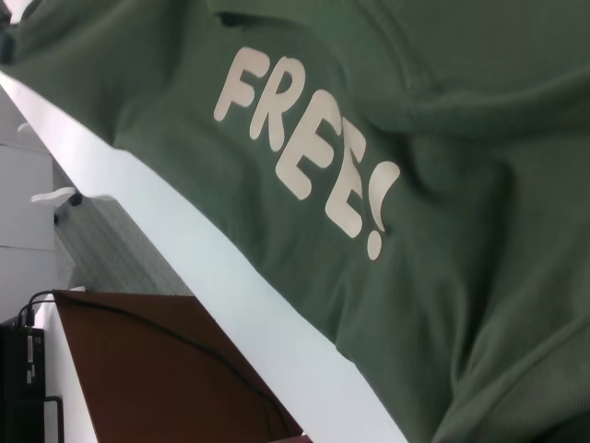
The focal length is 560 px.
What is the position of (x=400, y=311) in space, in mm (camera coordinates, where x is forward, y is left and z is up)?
(250, -45, -39)

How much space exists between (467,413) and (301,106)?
17.9 centimetres

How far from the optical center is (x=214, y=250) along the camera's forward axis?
0.36 metres

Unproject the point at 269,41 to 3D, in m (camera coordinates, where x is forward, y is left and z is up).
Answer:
(0.338, 0.018, 0.109)

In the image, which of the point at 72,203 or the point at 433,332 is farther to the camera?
the point at 72,203

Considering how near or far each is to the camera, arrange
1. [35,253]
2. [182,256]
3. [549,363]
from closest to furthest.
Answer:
[549,363] < [182,256] < [35,253]

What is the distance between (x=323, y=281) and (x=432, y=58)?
0.12 metres

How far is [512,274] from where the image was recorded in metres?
0.22

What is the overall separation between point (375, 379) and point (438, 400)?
3.2 cm

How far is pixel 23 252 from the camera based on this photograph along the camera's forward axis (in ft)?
7.17

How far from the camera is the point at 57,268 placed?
7.459 feet

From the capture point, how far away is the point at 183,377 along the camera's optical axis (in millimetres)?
983

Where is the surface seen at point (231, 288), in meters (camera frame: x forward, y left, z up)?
(0.343, 0.042, -0.040)

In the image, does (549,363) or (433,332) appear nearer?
(549,363)

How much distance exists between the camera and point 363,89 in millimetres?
280

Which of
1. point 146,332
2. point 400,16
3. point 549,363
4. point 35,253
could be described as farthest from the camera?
point 35,253

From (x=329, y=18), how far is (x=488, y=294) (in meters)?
0.17

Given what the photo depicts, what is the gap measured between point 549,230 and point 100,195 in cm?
38.2

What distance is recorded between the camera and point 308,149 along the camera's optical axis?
305 millimetres

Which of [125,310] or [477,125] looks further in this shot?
[125,310]

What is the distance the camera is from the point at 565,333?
0.664 feet

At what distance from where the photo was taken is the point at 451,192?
0.798 ft

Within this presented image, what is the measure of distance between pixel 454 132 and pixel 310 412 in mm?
156
